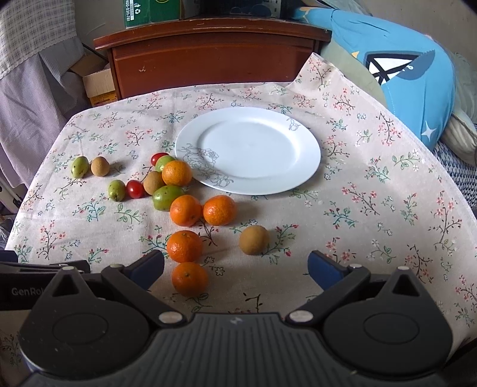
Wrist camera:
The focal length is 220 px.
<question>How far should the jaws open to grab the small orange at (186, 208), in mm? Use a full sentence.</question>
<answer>The small orange at (186, 208) is approximately 33 mm in width.</answer>
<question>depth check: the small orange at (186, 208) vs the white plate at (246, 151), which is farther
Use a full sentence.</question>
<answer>Of the small orange at (186, 208) and the white plate at (246, 151), the one with the larger depth is the white plate.</answer>
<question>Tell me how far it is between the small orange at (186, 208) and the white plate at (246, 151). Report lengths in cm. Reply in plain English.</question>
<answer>Straight-line distance, the small orange at (186, 208) to the white plate at (246, 151): 13.8 cm.</answer>
